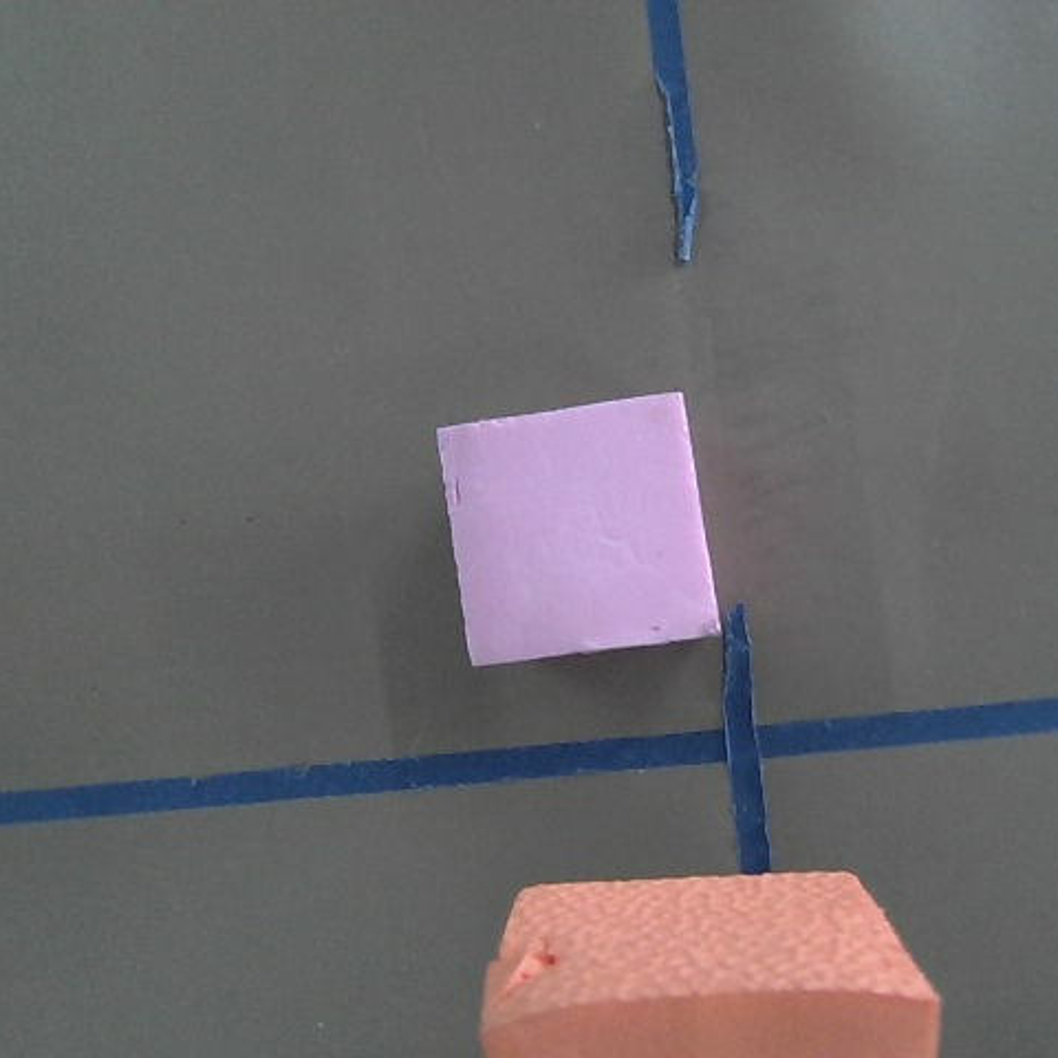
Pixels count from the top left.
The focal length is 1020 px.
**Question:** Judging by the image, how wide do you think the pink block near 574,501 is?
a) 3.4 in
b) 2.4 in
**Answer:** b

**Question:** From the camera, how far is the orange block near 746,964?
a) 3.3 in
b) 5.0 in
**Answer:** b

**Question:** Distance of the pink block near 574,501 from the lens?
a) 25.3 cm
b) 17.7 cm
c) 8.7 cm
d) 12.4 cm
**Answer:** a

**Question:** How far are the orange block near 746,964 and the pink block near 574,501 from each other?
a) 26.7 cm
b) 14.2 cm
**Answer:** b

